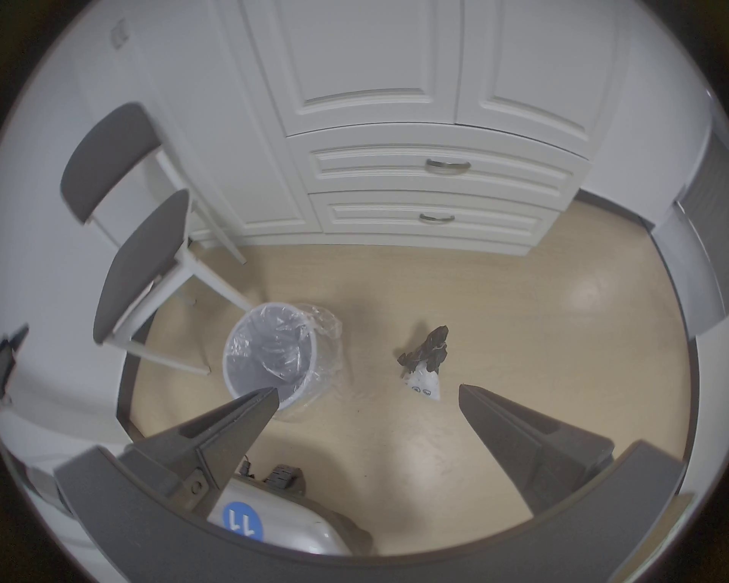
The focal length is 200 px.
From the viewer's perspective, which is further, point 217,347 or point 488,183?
point 217,347

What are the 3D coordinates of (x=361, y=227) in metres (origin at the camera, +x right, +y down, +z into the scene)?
(-0.012, -0.224, 0.673)

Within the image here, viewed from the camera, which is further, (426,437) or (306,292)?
(306,292)

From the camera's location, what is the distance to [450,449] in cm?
41.6

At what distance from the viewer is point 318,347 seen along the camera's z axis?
357 mm

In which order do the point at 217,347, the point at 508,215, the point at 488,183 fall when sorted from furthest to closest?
the point at 217,347 > the point at 508,215 > the point at 488,183

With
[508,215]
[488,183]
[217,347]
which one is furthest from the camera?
[217,347]

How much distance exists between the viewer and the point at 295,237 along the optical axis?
30.54 inches

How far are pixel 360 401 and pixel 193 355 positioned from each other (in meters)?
0.71

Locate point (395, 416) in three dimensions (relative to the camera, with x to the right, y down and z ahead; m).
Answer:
(0.084, 0.340, 0.482)

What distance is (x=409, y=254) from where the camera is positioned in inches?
28.47

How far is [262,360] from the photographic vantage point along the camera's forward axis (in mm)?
450

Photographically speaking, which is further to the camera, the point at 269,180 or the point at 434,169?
the point at 269,180

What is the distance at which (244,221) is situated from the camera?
70.2 cm

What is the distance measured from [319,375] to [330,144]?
0.52 metres

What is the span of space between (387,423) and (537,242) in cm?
78.0

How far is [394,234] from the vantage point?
0.69 metres

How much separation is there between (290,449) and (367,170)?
815mm

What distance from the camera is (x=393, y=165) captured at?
0.44 metres

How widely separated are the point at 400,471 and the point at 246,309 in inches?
24.84

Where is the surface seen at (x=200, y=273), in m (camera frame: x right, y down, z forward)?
(-0.371, -0.042, 0.364)

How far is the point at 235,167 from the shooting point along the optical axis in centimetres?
47.6

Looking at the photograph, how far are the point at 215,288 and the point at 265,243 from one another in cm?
48.3
